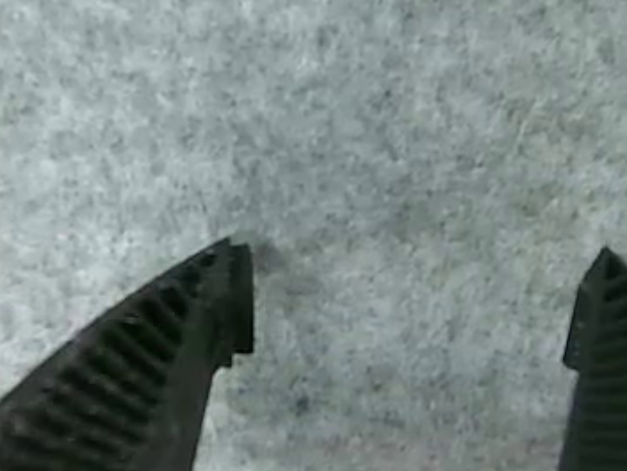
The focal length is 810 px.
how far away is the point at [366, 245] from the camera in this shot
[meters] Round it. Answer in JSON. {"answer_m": 0.13}
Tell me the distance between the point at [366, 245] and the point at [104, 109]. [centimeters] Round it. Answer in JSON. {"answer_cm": 4}
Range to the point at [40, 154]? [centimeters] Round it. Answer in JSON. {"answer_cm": 12}
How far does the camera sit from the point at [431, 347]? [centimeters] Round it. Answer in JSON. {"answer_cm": 13}
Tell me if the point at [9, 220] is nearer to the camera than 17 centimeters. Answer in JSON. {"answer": true}
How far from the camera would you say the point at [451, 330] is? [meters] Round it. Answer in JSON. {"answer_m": 0.13}
